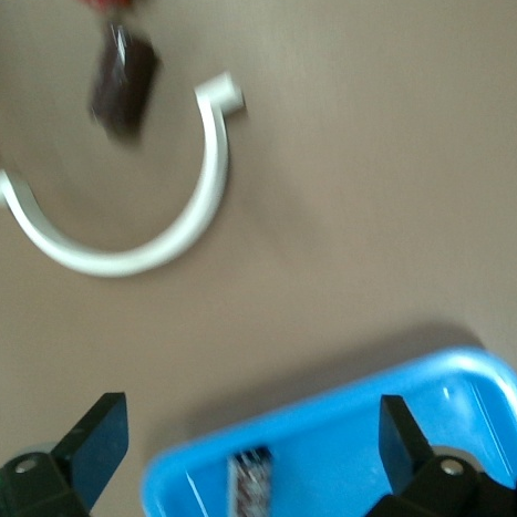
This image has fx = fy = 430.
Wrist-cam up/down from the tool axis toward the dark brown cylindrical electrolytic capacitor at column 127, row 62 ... Up
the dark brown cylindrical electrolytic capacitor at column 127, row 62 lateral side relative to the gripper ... Left
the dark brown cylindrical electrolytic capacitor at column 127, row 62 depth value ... 282 mm
